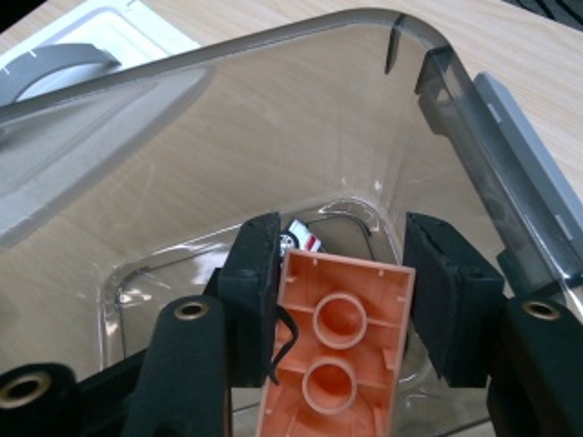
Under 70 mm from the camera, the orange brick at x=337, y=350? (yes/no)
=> no
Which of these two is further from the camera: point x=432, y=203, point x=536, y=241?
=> point x=432, y=203
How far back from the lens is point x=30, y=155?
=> ~183 mm
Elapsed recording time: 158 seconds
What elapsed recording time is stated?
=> The stated elapsed recording time is 158 seconds.
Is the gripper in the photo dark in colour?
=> Yes, the gripper is dark in colour.
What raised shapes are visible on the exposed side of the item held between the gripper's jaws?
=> Two round, hollow tubes are visible on the exposed side of the item.
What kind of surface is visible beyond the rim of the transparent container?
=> A light-coloured surface with a wood-like appearance is visible beyond the rim.
